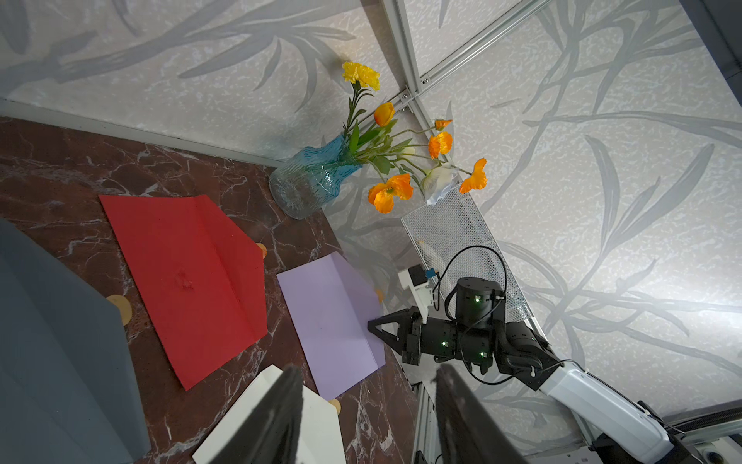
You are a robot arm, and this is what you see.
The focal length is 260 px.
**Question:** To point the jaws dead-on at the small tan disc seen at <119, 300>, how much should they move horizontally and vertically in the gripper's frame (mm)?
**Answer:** 202 millimetres to the left, 54 millimetres down

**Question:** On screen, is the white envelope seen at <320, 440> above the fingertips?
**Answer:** no

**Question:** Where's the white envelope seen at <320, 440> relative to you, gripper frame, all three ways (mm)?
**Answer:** 73 millimetres to the left, 353 millimetres down, 154 millimetres forward

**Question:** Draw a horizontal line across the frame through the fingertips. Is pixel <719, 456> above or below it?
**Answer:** below

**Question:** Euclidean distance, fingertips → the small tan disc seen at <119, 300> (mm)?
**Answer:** about 233 millimetres

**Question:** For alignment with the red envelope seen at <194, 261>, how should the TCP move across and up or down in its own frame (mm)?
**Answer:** 234 millimetres to the left, 104 millimetres down

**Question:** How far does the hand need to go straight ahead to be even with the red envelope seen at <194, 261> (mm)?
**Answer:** about 231 millimetres

